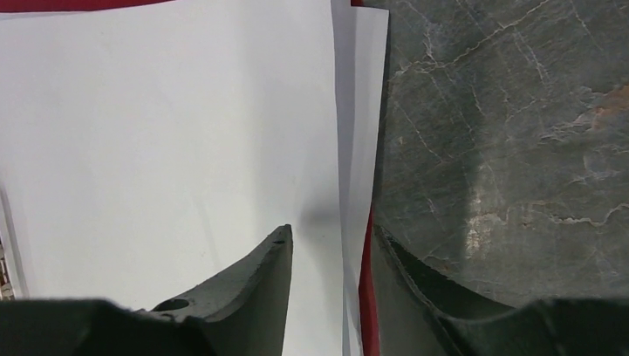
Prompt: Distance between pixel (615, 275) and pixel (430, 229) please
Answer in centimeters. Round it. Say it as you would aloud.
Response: Seven centimetres.

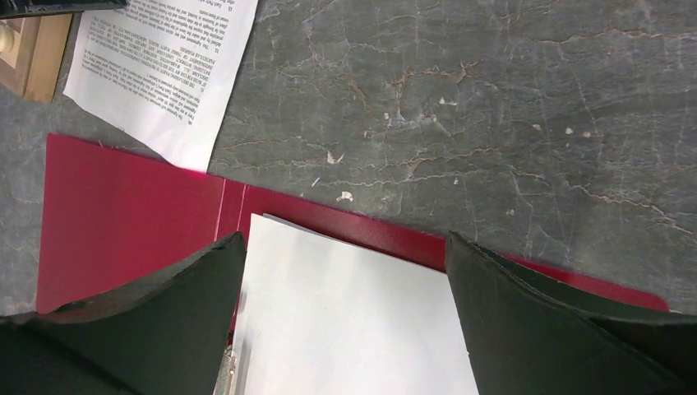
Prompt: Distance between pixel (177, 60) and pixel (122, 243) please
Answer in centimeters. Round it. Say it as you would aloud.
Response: Sixteen centimetres.

